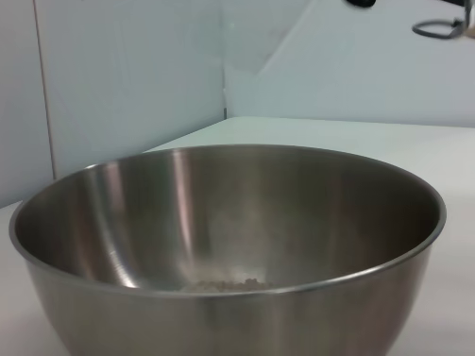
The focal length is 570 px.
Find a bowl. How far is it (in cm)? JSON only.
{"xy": [230, 253], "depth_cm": 40.1}
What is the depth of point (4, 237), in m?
0.520
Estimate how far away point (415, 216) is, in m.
0.303
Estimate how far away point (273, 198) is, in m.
0.399
